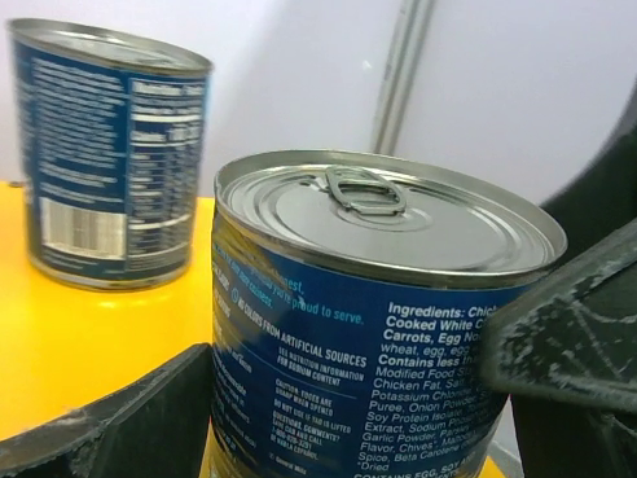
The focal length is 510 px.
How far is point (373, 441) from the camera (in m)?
0.101
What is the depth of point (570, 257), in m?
0.179
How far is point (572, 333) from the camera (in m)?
0.084
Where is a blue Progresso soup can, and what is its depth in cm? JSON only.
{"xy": [110, 101], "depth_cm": 20.8}
